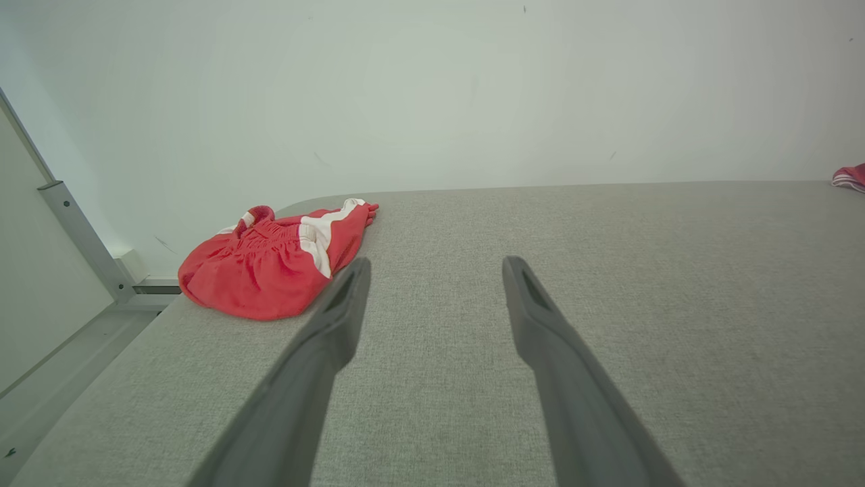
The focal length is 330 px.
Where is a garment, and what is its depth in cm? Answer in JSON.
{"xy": [257, 272], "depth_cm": 29.1}
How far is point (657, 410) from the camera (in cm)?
19.3
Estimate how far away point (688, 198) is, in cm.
40.6
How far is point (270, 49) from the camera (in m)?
0.572
